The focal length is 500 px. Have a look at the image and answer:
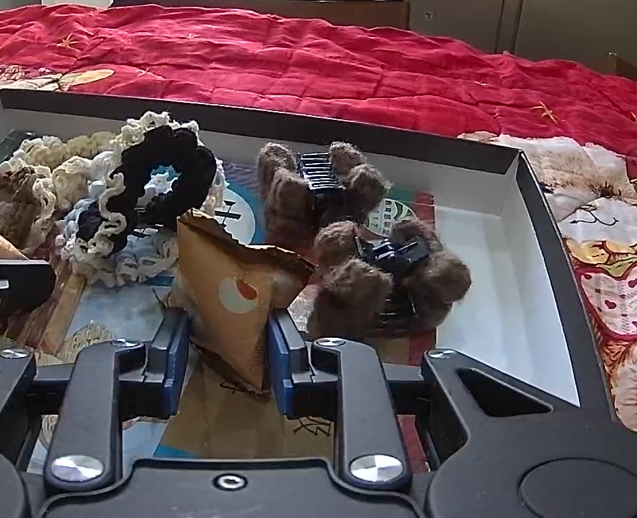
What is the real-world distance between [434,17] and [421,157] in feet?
3.770

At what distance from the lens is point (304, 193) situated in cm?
21.0

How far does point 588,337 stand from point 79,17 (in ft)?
1.869

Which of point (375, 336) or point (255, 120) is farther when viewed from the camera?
point (255, 120)

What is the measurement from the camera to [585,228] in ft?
0.878

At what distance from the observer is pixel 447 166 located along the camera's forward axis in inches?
10.13

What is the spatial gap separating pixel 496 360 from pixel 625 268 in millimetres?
110

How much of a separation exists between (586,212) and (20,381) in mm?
301

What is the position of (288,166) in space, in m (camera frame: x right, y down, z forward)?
(-0.013, -0.041, 0.223)

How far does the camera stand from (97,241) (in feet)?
0.532

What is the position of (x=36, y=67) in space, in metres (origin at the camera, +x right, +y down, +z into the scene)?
(-0.257, -0.174, 0.395)

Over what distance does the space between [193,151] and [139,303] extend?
0.206ft

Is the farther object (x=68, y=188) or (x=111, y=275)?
(x=68, y=188)

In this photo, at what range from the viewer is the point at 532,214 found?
222 millimetres

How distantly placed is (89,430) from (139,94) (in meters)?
0.342

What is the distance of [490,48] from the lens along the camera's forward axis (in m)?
1.232

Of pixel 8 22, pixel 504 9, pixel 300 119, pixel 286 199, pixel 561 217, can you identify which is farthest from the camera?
pixel 504 9

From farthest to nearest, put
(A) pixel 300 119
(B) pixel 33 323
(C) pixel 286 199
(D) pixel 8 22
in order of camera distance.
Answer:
1. (D) pixel 8 22
2. (A) pixel 300 119
3. (C) pixel 286 199
4. (B) pixel 33 323

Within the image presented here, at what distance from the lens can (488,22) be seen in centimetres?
119.2

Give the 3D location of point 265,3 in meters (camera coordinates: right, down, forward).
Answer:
(-0.069, -0.374, 0.685)

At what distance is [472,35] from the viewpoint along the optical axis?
1221 mm

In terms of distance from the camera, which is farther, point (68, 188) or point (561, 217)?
point (561, 217)

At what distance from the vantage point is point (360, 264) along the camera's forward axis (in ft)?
0.568
